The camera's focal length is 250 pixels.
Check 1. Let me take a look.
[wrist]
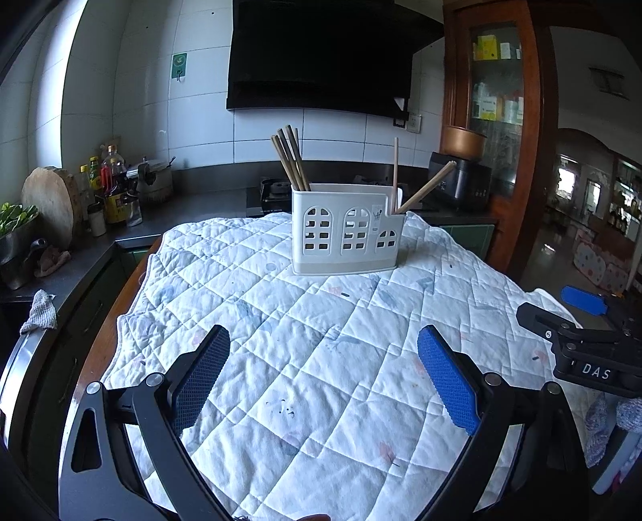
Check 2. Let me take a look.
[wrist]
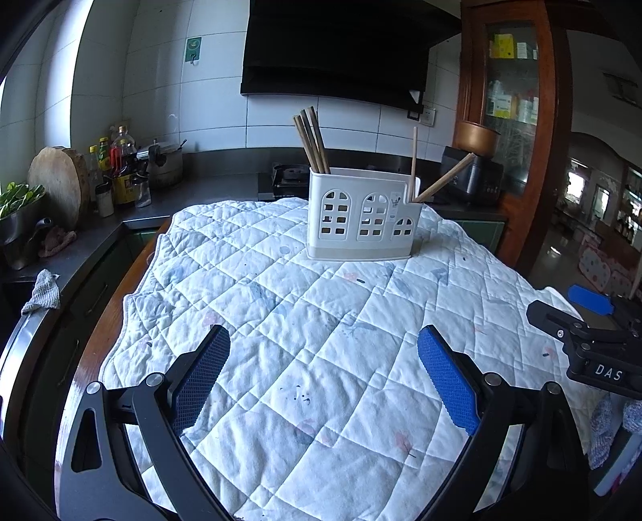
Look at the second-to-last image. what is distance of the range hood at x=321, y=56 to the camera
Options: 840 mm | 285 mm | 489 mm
840 mm
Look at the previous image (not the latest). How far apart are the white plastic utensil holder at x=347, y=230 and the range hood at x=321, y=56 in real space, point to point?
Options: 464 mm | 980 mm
980 mm
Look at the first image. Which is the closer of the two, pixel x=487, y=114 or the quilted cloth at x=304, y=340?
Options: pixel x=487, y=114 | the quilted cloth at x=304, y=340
the quilted cloth at x=304, y=340
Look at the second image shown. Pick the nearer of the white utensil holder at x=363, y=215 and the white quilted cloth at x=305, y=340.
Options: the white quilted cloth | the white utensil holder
the white quilted cloth
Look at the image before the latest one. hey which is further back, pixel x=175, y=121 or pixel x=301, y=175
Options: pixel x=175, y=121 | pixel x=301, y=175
pixel x=175, y=121
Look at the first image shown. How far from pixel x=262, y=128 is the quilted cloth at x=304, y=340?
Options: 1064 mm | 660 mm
1064 mm
